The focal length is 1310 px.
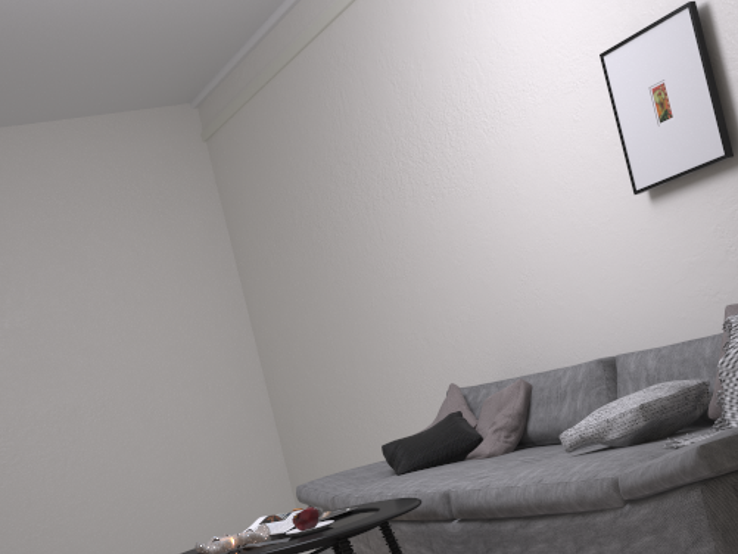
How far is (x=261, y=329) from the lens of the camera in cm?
940

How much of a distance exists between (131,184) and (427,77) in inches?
135

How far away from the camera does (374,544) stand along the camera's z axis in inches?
211

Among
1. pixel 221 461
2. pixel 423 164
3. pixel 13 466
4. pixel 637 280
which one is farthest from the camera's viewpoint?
pixel 221 461

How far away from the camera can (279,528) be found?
452cm

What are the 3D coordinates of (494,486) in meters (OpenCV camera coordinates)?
(0.43, 0.72, 4.41)

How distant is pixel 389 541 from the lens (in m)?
4.44

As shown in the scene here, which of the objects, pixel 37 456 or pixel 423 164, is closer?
pixel 423 164

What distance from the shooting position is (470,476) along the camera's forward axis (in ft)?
16.1

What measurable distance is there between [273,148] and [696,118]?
421cm

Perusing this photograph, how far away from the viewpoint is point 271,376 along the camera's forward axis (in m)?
9.39

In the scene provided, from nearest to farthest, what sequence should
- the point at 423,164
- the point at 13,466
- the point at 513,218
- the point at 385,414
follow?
the point at 513,218
the point at 423,164
the point at 385,414
the point at 13,466

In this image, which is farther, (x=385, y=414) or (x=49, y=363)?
(x=49, y=363)

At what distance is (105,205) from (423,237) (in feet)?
10.5

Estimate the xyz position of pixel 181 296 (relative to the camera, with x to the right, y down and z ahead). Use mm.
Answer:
(-1337, 147, 9404)

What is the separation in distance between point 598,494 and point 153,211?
20.2 ft

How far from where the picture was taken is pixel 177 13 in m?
7.63

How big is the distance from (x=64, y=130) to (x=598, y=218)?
492 cm

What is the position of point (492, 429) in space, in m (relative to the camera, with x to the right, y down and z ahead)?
(0.53, 0.65, 5.52)

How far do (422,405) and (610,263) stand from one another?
2116mm

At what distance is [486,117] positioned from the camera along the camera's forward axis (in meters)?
6.19

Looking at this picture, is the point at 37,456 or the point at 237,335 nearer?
the point at 37,456

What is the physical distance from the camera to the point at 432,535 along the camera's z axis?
487 centimetres
